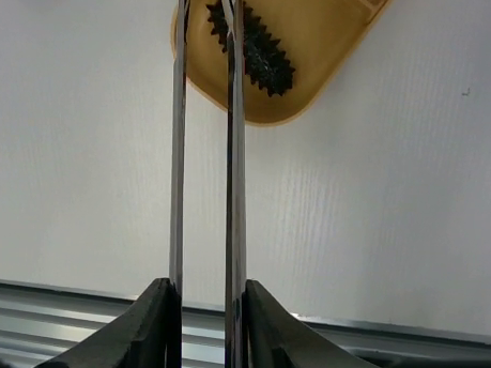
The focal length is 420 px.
Q1. In the direction the gripper is pointing, how far off is the yellow-orange lunch box at (313,31)? Use millimetres. No need to be exact.
A1. Roughly 197 millimeters

Q2. Should the hand be moved left or right to match up with the yellow-orange lunch box at (313,31)?
A2. Right

